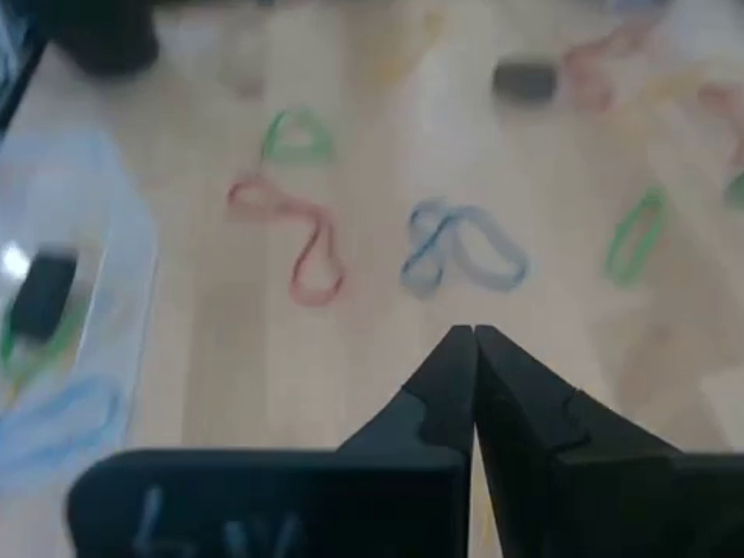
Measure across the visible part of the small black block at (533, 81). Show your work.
Actual size ≈ 5.6 cm
Opposite edges: (493, 81), (557, 81)
Size in pixels = 557 - 493 = 64 px
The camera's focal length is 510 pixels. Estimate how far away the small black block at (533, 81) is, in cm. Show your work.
Depth = focal length × actual size / size in pixels = 510 × 5.6 / 64 = 44.6 cm
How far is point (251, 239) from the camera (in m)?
0.352
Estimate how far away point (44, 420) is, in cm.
27.9
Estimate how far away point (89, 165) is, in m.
0.407
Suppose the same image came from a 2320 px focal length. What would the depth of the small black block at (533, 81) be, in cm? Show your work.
Depth = focal length × actual size / size in pixels = 2320 × 5.6 / 64 = 203.0 cm
